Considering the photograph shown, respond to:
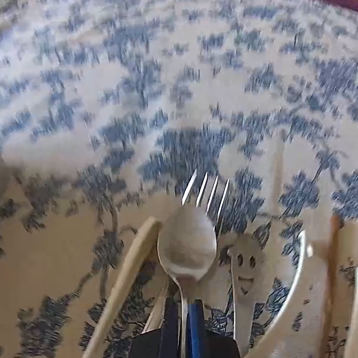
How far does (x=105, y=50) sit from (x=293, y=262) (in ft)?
0.929

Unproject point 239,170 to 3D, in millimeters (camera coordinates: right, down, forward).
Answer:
(39, -6, 203)

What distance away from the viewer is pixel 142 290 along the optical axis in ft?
0.502

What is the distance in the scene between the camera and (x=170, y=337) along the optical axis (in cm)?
8.7

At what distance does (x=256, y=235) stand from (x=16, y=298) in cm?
14.3

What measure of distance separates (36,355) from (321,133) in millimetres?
245

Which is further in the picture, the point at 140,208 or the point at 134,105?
the point at 134,105

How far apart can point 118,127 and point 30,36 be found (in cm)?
27.0

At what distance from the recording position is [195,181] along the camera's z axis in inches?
7.78

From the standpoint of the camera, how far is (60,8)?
0.435m

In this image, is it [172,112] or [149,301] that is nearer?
[149,301]

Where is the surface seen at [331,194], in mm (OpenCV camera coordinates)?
(101, 7, 190)

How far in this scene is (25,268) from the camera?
0.530 feet

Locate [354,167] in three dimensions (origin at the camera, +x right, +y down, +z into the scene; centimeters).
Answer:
(12.9, -1.3, 20.6)

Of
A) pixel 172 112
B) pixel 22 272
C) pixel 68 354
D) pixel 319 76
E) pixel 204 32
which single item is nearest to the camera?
pixel 68 354

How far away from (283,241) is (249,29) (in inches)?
11.10

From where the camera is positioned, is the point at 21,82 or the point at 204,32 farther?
the point at 204,32

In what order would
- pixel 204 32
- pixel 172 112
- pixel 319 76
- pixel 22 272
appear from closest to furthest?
pixel 22 272, pixel 172 112, pixel 319 76, pixel 204 32

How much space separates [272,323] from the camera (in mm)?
140

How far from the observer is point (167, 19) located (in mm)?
367

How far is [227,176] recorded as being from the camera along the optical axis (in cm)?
20.0

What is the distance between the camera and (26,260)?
16.5 centimetres

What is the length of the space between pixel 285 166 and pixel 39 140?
18.4cm
